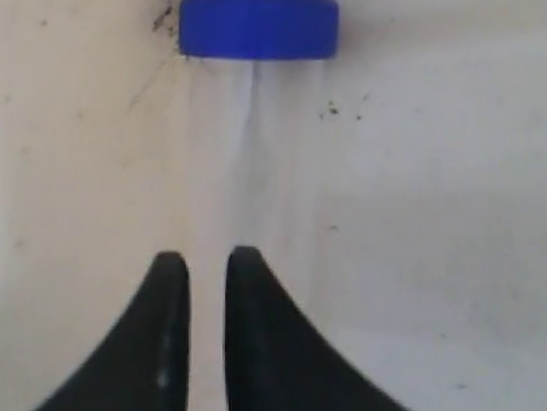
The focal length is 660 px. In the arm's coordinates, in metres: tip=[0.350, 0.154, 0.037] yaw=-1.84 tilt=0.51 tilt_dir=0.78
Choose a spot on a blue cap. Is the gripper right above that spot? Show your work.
Blue cap: pixel (236, 34)
Going straight down, the gripper lands at: (274, 242)
Gap right in the image ≈ -0.001 m
Gap up in the image ≈ 0.048 m
Image right, in the arm's axes = (cos(yaw), sin(yaw)) = (cos(-1.84), sin(-1.84)) = (-0.266, -0.964)
Image up, in the arm's axes = (-sin(yaw), cos(yaw)) = (0.964, -0.266)
Move = gap right * image right + gap up * image up = -0.001 * (-0.266, -0.964) + 0.048 * (0.964, -0.266) = (0.047, -0.012) m
Target = tip + move = (0.350, 0.154) + (0.047, -0.012) = (0.397, 0.142) m
Length of the move = sqrt(0.047^2 + (-0.012)^2) = 0.049 m
Lined up (within 0.02 m)? 0.049 >= 0.02, so no
